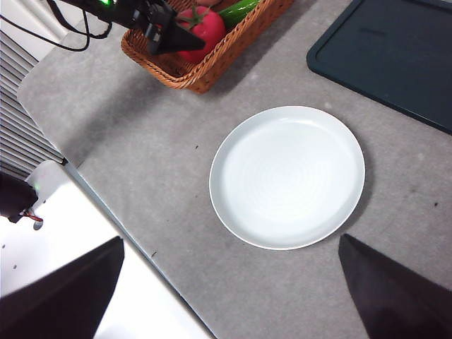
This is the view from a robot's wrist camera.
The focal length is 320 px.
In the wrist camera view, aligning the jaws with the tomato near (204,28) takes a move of two inches to the left and four inches up.
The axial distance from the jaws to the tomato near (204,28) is sixteen inches.
